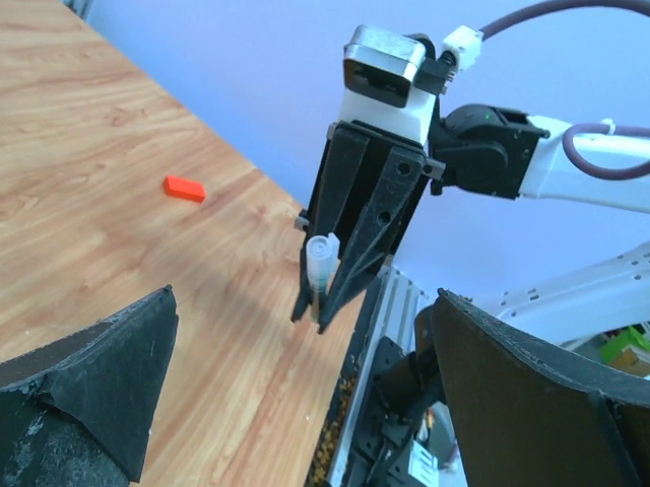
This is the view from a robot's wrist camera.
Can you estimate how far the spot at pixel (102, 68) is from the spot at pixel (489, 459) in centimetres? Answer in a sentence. The spot at pixel (489, 459) and the spot at pixel (102, 68) are 72.8 centimeters apart.
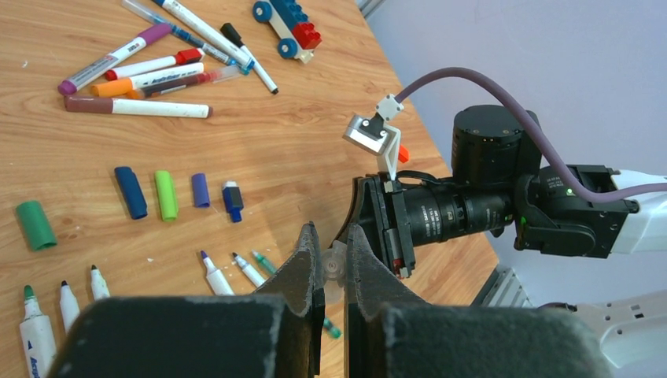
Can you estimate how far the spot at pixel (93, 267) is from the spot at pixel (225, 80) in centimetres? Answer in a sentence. The spot at pixel (225, 80) and the spot at pixel (93, 267) are 24.9 centimeters apart.
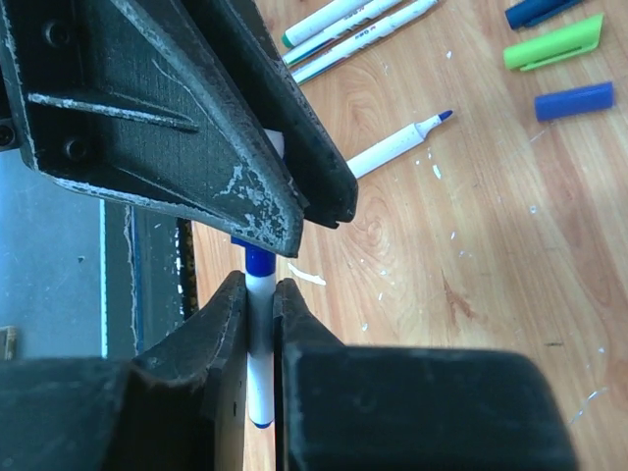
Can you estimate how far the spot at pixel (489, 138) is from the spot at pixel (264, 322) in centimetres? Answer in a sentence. The spot at pixel (264, 322) and the spot at pixel (489, 138) are 17.2 centimeters apart.
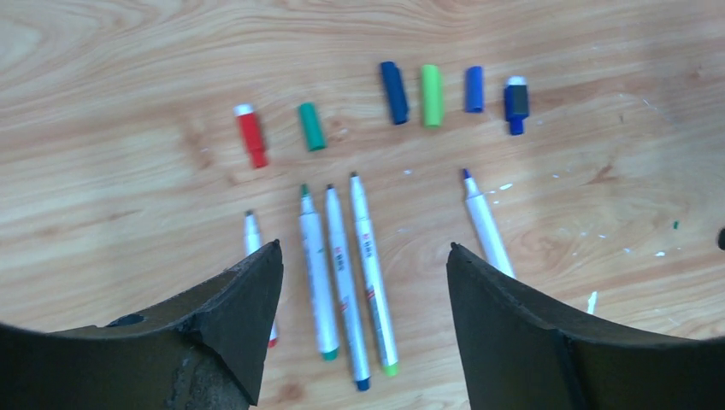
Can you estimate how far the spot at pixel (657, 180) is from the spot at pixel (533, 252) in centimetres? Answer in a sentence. The spot at pixel (533, 252) and the spot at pixel (657, 180) are 11.3 centimeters apart.
